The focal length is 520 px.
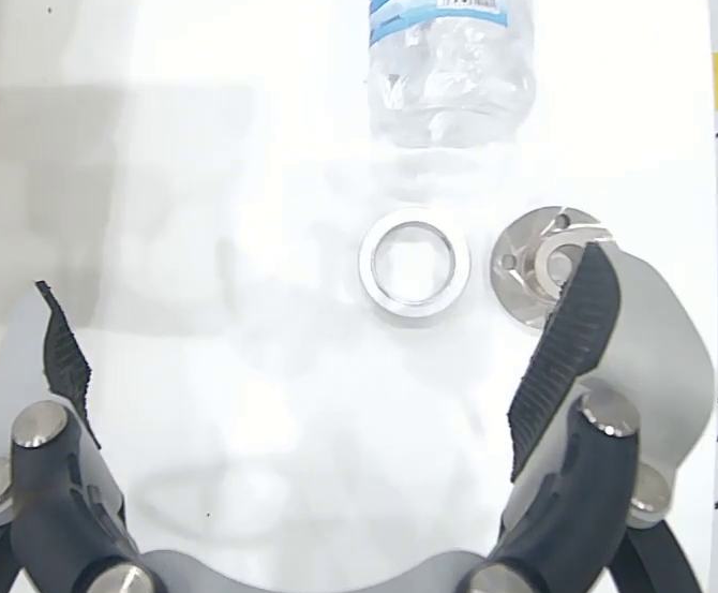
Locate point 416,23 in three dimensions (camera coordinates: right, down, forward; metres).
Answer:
(0.021, -0.098, 0.184)

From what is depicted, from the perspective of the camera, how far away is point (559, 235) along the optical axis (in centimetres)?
22.8

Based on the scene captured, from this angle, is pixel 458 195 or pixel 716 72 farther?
pixel 716 72

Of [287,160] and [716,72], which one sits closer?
[287,160]

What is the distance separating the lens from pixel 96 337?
0.857ft

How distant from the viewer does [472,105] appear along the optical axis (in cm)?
20.1

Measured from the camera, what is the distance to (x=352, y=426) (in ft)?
0.83

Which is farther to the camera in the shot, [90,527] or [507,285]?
[507,285]

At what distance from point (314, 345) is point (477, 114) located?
131mm

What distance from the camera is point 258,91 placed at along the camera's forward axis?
0.25 m

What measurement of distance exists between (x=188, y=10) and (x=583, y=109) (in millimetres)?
205

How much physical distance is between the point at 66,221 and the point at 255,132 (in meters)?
0.11

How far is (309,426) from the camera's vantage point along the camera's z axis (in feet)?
0.83

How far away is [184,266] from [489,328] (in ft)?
0.49

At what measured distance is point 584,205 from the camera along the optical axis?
238 millimetres

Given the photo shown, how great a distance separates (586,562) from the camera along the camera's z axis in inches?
2.74

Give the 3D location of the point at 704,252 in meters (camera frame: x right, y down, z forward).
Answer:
(0.154, -0.016, 0.233)
